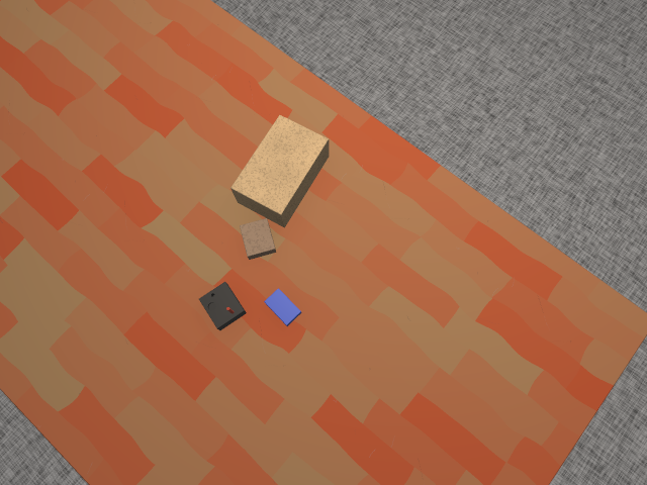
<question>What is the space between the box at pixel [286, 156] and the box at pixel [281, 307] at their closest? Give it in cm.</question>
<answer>12</answer>
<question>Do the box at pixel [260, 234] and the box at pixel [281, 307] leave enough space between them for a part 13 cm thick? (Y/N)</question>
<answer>N</answer>
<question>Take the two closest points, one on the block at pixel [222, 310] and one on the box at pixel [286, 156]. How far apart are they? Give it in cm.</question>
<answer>15</answer>
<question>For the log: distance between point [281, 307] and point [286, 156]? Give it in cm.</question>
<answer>28</answer>
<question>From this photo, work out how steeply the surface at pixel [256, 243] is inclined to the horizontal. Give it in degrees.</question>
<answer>0</answer>
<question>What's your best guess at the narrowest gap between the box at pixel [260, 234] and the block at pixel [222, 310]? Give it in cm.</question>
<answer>6</answer>
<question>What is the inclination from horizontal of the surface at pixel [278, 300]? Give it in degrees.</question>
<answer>0</answer>
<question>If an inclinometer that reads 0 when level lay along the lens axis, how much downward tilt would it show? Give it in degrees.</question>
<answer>73</answer>
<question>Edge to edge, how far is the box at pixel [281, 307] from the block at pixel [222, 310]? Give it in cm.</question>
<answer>4</answer>
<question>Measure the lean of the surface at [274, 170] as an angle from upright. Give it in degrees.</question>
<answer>90</answer>
